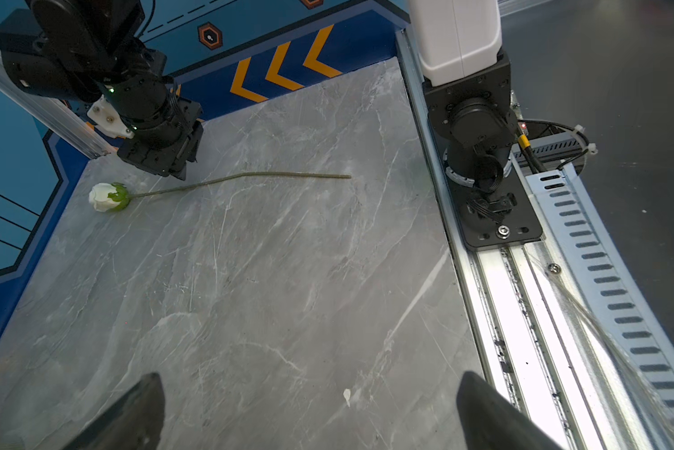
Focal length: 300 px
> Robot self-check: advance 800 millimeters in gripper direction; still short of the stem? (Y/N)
N
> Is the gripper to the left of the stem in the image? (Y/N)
N
